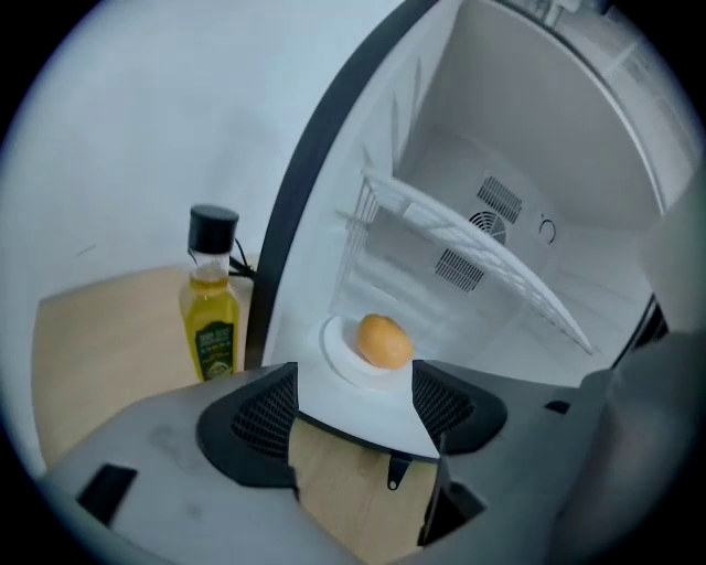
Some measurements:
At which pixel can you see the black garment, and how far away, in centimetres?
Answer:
black garment not found
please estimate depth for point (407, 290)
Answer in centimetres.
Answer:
29.2
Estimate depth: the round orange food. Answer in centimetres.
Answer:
20.6
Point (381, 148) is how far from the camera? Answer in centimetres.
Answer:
10.8
